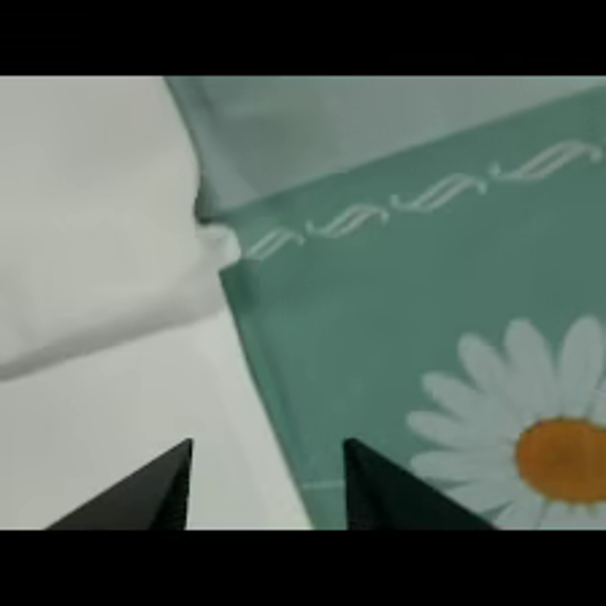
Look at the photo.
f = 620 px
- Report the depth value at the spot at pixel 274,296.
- The picture puts the spot at pixel 274,296 at a depth of 28 cm.
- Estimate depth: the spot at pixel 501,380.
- The estimated depth of the spot at pixel 501,380 from the camera is 25 cm.
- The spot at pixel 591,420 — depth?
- In this image, the depth of the spot at pixel 591,420 is roughly 24 cm.
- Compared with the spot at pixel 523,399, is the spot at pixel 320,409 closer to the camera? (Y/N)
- N
